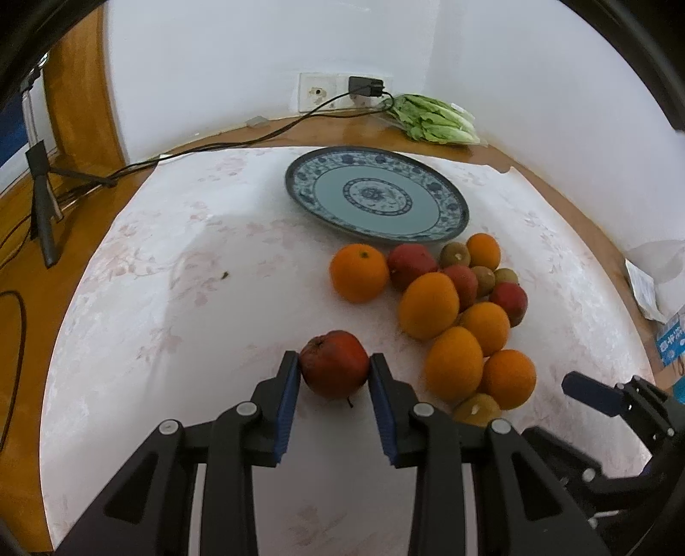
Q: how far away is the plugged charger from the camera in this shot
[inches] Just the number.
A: 15.0
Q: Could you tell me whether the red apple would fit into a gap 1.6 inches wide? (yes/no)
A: yes
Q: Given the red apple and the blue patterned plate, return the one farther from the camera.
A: blue patterned plate
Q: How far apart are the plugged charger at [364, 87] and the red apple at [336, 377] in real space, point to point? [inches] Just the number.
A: 19.9
